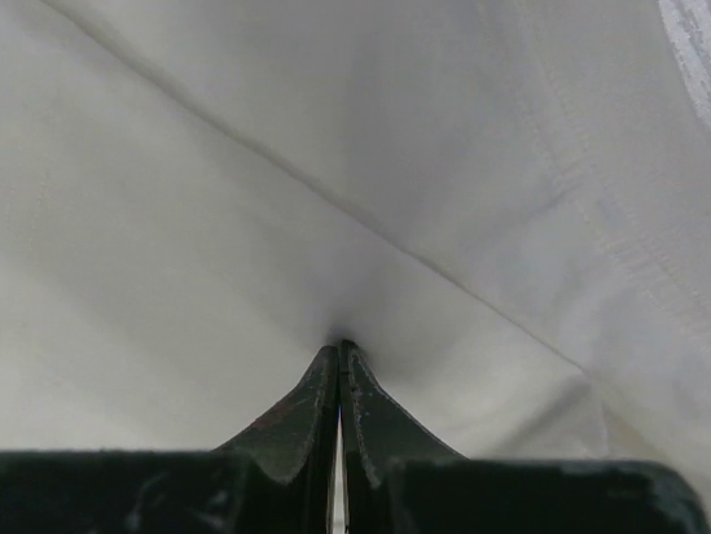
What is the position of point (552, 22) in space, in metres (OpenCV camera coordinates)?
(0.037, -0.046, 0.097)

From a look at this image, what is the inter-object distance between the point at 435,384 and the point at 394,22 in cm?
9.7

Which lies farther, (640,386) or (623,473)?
(640,386)

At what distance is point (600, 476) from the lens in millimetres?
33

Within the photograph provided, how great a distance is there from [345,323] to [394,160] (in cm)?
4.9

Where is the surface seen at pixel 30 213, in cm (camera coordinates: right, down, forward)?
(-9.2, -1.5, 14.2)

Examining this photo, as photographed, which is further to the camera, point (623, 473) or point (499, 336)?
point (499, 336)

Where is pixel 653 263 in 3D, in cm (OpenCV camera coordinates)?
(7.0, -0.1, 11.8)

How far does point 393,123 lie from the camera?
0.112 meters

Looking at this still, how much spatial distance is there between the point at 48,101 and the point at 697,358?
17.5cm

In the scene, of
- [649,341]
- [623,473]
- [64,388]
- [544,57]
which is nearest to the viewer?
[623,473]

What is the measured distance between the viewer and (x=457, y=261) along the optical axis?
0.415 feet

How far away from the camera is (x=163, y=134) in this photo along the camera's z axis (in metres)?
0.122

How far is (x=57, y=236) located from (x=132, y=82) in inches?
2.19

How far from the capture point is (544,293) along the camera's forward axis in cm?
12.7

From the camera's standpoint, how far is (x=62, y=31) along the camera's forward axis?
0.113 metres

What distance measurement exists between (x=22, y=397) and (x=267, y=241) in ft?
0.427

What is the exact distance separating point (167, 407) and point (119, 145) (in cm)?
9.5

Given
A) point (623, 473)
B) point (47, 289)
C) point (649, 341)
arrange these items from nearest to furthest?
point (623, 473), point (649, 341), point (47, 289)

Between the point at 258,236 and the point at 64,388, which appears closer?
the point at 258,236

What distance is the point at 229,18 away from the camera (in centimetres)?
10.6

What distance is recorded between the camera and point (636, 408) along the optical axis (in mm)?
142

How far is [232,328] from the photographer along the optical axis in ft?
0.494
